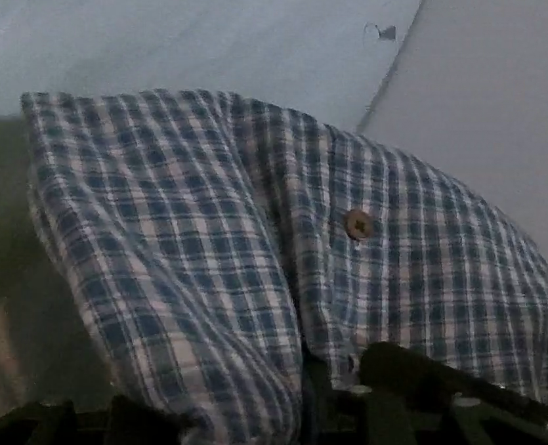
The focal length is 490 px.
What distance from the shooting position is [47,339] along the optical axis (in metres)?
0.287

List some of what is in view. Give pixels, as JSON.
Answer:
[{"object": "brown button", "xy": [357, 224]}, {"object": "plaid shirt", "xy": [262, 235]}]

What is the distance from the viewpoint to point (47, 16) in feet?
0.782

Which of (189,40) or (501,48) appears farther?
(501,48)

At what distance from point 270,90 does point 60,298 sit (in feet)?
0.739

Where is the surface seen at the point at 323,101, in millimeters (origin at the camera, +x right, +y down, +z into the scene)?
(44, -108, 425)

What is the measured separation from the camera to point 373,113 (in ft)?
1.559

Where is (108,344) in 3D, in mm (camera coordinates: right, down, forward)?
(-33, 24, 90)

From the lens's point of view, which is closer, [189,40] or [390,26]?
[189,40]

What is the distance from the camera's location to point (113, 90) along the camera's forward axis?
0.298 metres

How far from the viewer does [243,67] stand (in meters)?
0.355

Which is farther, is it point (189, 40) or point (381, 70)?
point (381, 70)

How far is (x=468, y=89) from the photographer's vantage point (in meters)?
0.423

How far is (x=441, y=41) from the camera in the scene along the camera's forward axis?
444 millimetres

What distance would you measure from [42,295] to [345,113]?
30.9 cm

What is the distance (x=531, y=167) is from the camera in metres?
0.379

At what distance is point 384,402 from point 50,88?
26.3cm

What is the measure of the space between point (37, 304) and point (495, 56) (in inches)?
17.38
